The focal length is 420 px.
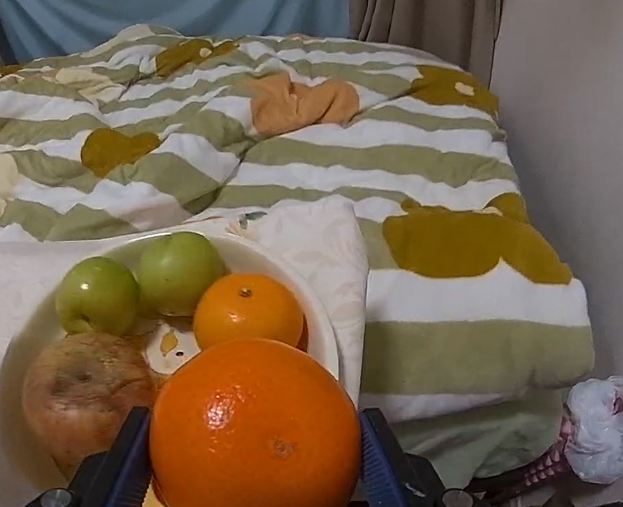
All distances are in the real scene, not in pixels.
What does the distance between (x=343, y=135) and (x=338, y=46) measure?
454 mm

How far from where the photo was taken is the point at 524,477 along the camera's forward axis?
586 millimetres

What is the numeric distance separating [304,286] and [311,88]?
26.15 inches

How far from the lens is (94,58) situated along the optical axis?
100.1cm

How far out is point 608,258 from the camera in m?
0.59

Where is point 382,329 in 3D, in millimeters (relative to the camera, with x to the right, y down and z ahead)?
(71, 74, 409)

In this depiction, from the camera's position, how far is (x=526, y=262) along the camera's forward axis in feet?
1.34

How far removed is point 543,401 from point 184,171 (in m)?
0.59

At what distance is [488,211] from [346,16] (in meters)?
1.09

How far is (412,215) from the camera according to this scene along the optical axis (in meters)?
0.51

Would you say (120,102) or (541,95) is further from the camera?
(120,102)

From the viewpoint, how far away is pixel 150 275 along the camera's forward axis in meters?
0.23

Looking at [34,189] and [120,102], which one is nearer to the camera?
[34,189]

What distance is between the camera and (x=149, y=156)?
58.8 cm

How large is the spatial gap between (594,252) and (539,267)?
0.36 metres

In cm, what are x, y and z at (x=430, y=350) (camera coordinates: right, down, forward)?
(11.9, 9.2, 39.7)

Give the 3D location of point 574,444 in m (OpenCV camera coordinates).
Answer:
(0.392, 0.252, 0.475)

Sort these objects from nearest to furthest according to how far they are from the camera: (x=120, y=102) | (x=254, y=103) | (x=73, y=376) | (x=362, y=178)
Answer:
1. (x=73, y=376)
2. (x=362, y=178)
3. (x=254, y=103)
4. (x=120, y=102)

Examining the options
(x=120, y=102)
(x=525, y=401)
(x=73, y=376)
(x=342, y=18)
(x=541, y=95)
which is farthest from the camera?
(x=342, y=18)

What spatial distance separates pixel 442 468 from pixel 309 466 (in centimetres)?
49.8

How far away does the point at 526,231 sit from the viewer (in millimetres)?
442

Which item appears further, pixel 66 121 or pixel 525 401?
pixel 66 121

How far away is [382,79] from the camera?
84.6cm
